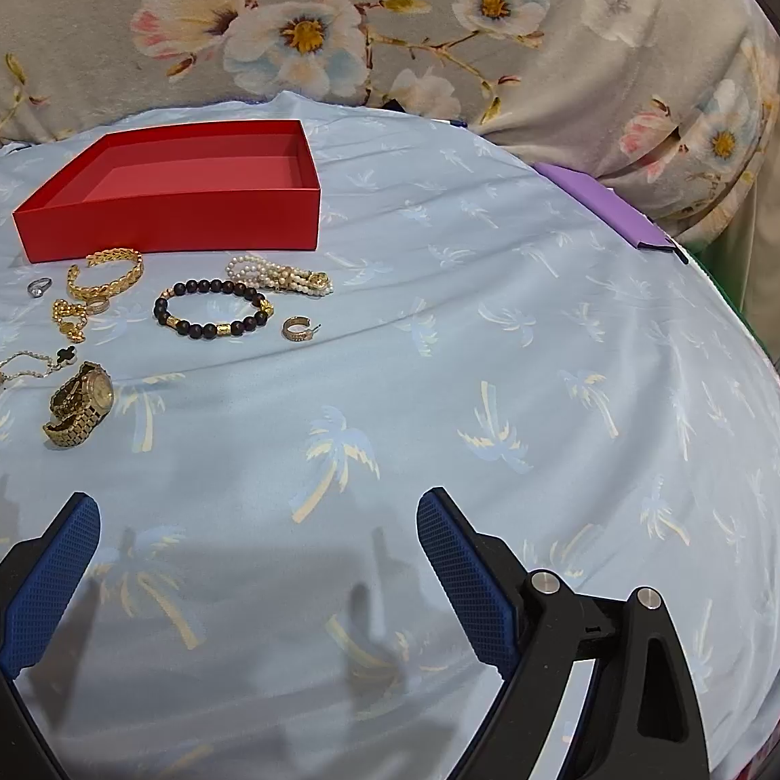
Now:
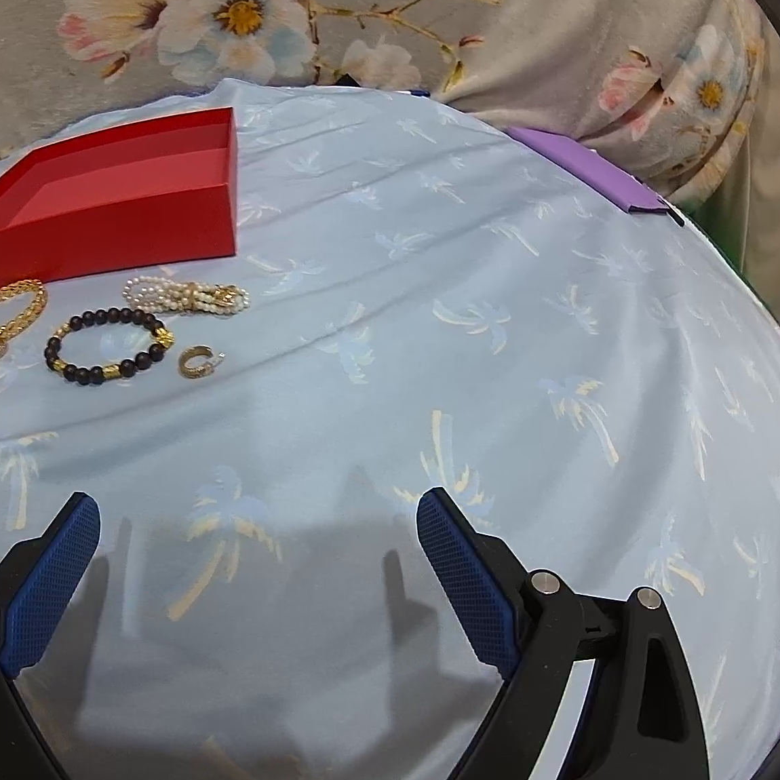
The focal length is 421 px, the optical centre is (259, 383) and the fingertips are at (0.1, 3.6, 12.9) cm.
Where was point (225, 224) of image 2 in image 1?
[312, 223]
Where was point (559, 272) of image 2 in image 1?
[574, 291]
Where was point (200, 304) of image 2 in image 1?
[295, 285]
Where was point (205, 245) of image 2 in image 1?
[291, 238]
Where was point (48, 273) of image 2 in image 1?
[138, 245]
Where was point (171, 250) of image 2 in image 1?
[260, 239]
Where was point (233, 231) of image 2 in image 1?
[317, 230]
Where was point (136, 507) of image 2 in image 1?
[257, 435]
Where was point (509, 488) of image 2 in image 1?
[538, 440]
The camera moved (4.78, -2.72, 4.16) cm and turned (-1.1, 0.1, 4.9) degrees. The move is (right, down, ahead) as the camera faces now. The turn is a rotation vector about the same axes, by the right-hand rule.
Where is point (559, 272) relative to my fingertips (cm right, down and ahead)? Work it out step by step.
In image 1: (574, 291)
Lens distortion: too large to triangulate
Depth by eye ≈ 23.3 cm
Right of the camera ≈ 21.0 cm
Down from the camera ≈ -7.8 cm
Offset = (right, down, depth) - fingertips = (21.0, -7.8, 23.3) - (0.1, 3.6, 12.9) = (20.9, -11.4, 10.4) cm
Would the fingertips close on that exact spot? no
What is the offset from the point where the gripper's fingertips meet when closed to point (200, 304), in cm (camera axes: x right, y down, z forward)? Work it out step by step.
In image 1: (295, 285)
Lens distortion: small
Corrected for the turn = (295, 285) rotated by (1.1, -0.1, -4.9) degrees = (286, 274)
Disparity in x = 286 - 200 = 86 px
Pixels from centre = 286 - 259 = 27 px
Depth = (focal length × move right - pixels from centre × move ahead) / disparity = (421 × 4.78 - 27 × 4.16) / 86 = (2012.38 - 112.32) / 86 = 1900.06 / 86 = 22.1 cm
Right of the camera = (x - centre x) × depth / focal length = (200 - 259) × 22.1 / 421 = -3.1 cm
Down from the camera = (y - centre y) × depth / focal length = (304 - 383) × 22.1 / 421 = -4.1 cm
Offset = (right, down, depth) - fingertips = (-3.1, -4.1, 22.1) - (0.1, 3.6, 12.9) = (-3.2, -7.7, 9.2) cm
Would the fingertips close on that exact spot? no
